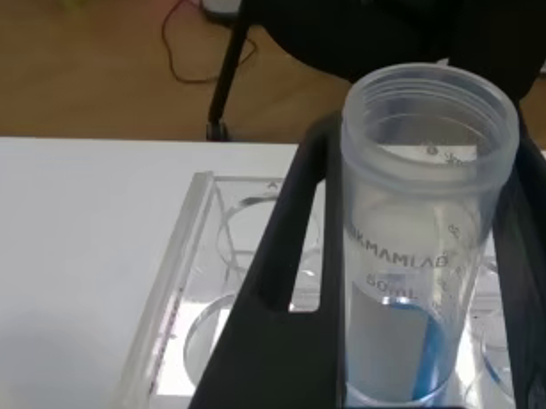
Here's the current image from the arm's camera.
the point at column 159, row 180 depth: 290 mm
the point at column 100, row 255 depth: 261 mm
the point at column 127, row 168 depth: 299 mm
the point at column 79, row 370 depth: 225 mm
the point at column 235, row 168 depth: 292 mm
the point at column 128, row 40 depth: 1822 mm
